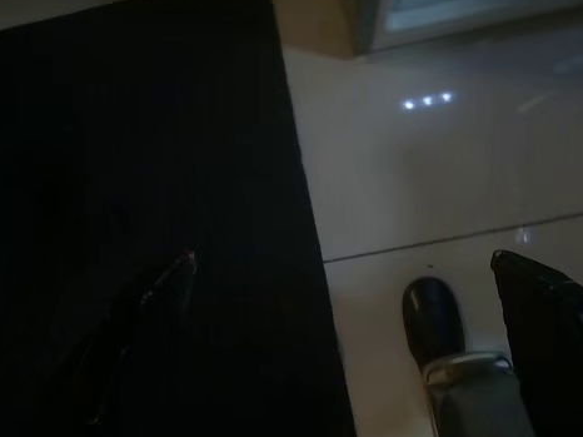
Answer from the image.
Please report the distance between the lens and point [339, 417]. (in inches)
about 23.9 inches
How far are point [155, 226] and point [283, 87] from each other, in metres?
about 0.233 metres
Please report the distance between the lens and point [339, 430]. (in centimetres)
about 60.6 centimetres
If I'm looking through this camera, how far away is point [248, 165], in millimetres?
about 634 millimetres
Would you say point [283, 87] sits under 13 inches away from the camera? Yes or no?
no
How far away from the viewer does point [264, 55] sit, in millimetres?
about 638 millimetres
